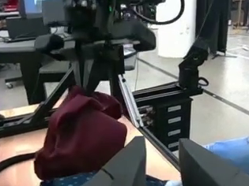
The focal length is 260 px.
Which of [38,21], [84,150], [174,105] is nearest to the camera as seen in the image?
[84,150]

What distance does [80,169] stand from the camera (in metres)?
0.34

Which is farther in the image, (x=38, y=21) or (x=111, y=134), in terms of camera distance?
(x=38, y=21)

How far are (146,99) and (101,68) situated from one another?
1.239 feet

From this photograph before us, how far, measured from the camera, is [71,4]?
0.32 m

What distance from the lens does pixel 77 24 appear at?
1.144ft

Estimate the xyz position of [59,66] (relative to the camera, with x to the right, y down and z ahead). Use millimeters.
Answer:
(-251, -102, 1020)

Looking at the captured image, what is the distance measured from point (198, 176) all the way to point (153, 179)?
288 mm

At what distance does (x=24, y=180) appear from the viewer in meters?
0.47

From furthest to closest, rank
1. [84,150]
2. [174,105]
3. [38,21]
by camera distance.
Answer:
[38,21]
[174,105]
[84,150]

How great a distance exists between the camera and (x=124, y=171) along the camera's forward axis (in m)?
0.07

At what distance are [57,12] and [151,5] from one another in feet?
0.51

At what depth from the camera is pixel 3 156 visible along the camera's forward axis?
0.54 meters

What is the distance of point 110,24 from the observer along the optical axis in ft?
1.17

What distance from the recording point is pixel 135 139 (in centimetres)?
10.1

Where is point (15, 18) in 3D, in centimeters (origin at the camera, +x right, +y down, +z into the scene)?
(-44.5, -30.5, 108.3)

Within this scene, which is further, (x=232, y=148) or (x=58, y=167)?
(x=232, y=148)

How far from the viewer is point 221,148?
32.39 inches

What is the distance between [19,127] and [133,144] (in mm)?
596

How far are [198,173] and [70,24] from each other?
1.007 ft

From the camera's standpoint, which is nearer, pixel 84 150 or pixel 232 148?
pixel 84 150

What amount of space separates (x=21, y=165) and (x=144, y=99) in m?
0.37

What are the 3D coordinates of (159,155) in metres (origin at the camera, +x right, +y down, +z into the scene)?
(0.070, 0.123, 0.493)
